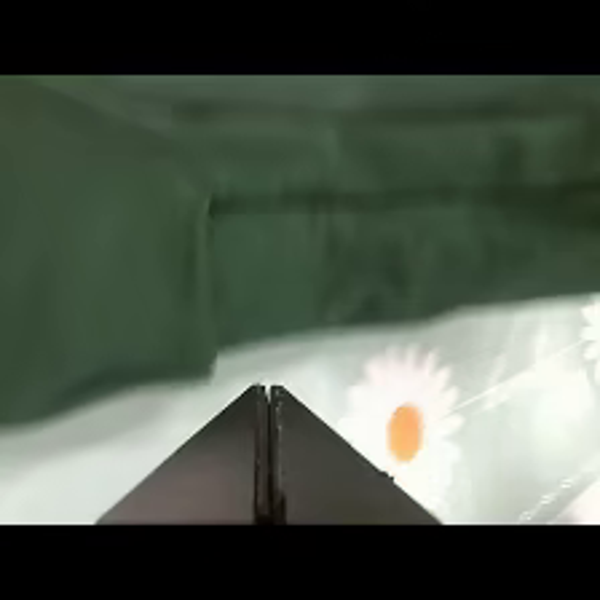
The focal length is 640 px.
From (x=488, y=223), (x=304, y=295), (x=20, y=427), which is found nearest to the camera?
(x=20, y=427)

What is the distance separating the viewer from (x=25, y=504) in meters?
0.281

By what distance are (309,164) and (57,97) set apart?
0.493ft

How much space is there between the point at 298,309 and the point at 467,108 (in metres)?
0.220

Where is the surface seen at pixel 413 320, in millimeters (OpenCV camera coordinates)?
(92, 7, 441)

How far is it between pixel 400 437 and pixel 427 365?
55 millimetres

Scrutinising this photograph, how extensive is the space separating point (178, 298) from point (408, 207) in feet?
0.622

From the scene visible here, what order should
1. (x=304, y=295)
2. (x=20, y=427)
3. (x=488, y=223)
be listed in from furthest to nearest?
(x=488, y=223) > (x=304, y=295) > (x=20, y=427)

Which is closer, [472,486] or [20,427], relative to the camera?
[20,427]

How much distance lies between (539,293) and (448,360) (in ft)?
0.434

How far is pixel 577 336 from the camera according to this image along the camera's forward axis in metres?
0.574

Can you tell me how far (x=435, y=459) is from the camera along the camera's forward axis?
1.472 feet

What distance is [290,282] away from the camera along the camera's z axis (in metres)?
0.376

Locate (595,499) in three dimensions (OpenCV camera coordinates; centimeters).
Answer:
(28.5, 17.1, 58.0)

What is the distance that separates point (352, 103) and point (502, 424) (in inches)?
10.63

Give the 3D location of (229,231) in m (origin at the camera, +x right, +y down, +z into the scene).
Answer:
(-0.028, -0.043, 0.351)

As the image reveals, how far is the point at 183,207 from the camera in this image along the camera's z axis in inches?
13.15

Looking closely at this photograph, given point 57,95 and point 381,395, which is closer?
point 57,95

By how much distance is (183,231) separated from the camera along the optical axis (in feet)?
1.095

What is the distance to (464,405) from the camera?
472mm

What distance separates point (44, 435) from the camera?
287mm

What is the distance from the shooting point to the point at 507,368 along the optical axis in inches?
19.97
